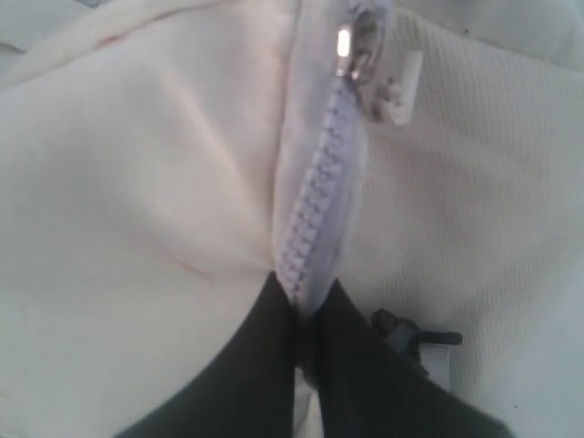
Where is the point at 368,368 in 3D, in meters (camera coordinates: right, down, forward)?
(0.013, 0.028, 0.074)

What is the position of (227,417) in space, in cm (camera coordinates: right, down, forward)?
(-0.9, 3.0, 6.2)

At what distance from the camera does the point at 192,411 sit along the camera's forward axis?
0.063 metres

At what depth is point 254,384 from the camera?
73mm

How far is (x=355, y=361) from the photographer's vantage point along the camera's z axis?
77 mm

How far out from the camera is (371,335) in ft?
0.276

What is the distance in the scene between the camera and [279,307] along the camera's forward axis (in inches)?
3.85

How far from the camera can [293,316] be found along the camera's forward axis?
0.098m

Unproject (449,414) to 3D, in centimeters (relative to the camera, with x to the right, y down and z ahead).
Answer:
(2.1, 2.8, 6.0)

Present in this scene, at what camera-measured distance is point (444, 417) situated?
5.9 centimetres

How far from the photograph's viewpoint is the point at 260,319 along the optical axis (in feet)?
0.304

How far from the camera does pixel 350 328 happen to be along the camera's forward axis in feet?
0.288
